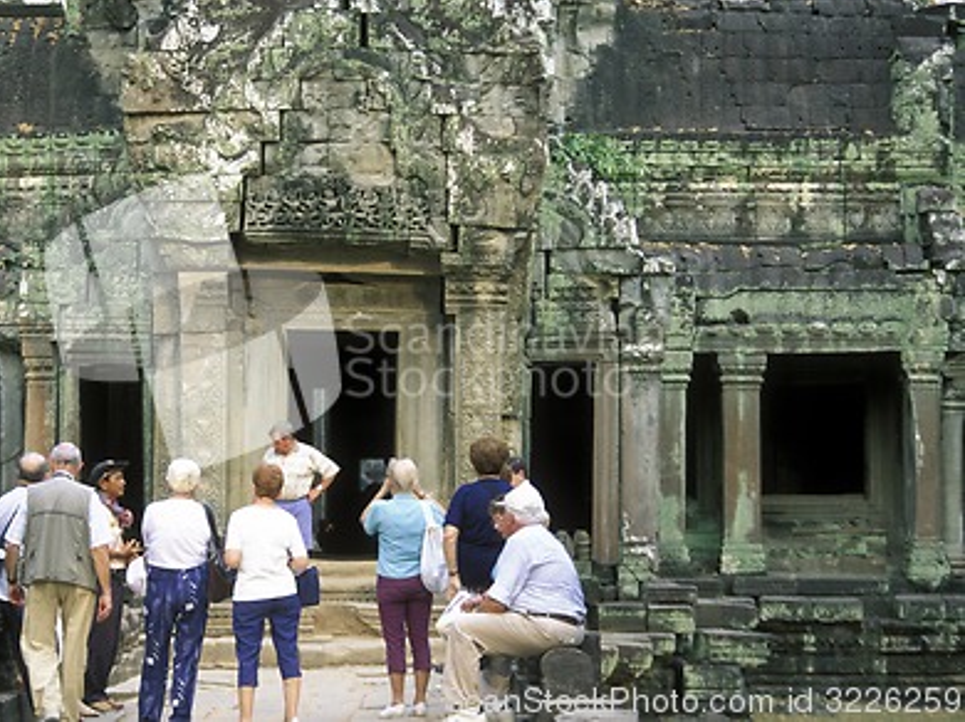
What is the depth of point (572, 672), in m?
14.859
